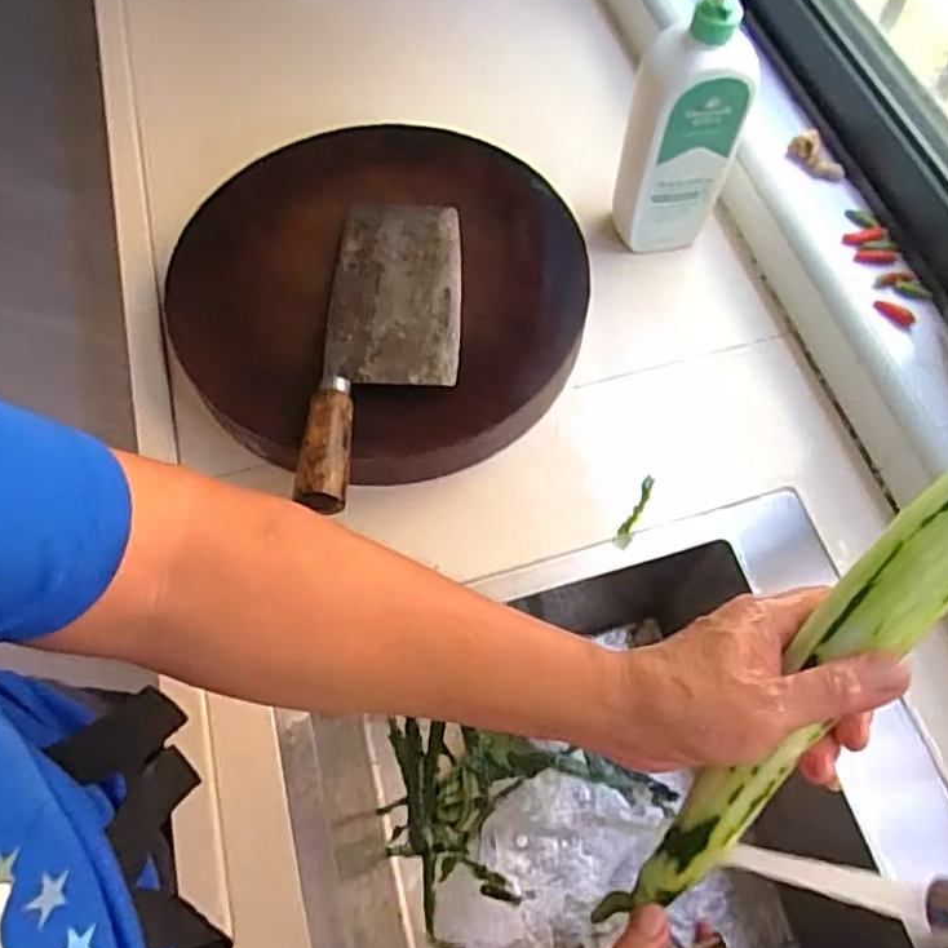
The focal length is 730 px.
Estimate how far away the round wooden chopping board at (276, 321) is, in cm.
66.4
